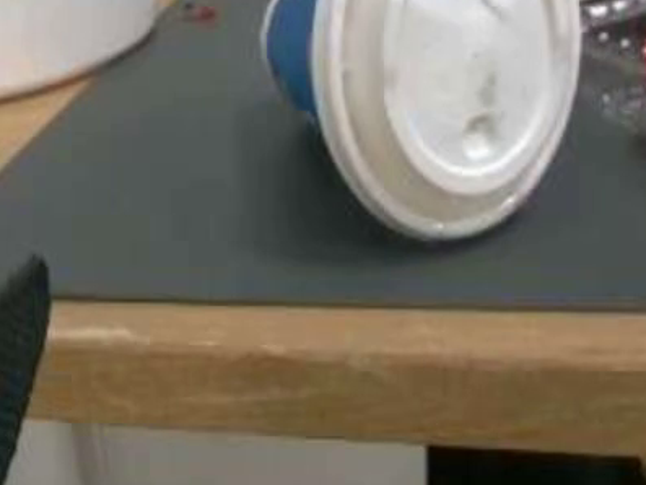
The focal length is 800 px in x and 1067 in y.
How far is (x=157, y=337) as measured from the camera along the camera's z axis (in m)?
0.224

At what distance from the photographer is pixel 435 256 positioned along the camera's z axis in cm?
24.8

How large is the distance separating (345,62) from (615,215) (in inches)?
3.98

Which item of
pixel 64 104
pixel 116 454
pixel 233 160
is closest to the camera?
pixel 233 160

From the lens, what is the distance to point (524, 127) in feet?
0.790

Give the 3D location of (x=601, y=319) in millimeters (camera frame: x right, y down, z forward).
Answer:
(75, 15, 218)

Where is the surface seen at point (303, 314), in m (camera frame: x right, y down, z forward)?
(-0.006, 0.015, 0.229)

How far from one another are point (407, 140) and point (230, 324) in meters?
0.063

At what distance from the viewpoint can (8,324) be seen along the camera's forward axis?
10.6 cm

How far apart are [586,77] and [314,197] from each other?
0.113 m

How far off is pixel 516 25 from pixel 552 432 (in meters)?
0.088

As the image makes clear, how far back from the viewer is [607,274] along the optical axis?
0.770 ft

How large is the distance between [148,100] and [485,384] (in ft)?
0.753

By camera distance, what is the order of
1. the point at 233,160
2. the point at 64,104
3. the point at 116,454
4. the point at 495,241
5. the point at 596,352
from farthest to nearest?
1. the point at 116,454
2. the point at 64,104
3. the point at 233,160
4. the point at 495,241
5. the point at 596,352

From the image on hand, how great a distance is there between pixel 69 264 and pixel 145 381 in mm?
52

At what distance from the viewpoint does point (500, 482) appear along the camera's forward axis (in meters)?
1.259

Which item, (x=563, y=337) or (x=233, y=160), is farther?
(x=233, y=160)

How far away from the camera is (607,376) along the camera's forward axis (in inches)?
8.00

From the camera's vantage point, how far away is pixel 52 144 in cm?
34.4

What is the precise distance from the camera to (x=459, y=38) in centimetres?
22.8

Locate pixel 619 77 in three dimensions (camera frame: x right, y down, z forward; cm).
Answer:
(11.0, -4.6, 29.8)

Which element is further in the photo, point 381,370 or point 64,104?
point 64,104

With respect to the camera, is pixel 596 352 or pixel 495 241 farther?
pixel 495 241
